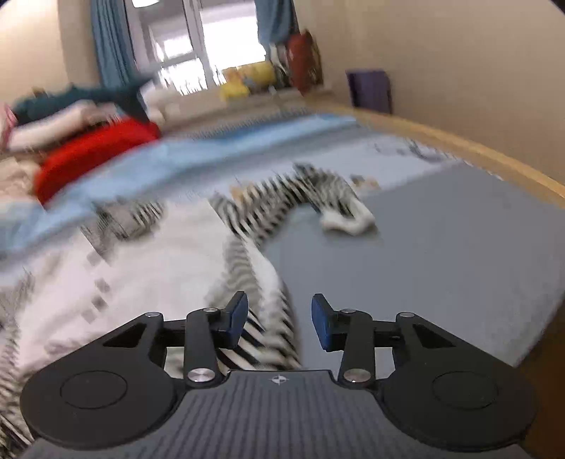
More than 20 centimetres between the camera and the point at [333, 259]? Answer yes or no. yes
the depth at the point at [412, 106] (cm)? About 101.6 centimetres.
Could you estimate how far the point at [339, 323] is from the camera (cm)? It's roughly 9.1 centimetres from the lens.
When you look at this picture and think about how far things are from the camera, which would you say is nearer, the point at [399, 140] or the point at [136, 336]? Pretty sure it's the point at [136, 336].
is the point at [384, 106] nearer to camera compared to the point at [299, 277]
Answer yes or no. no
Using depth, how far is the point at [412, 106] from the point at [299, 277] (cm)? About 112.3 centimetres, straight-line.
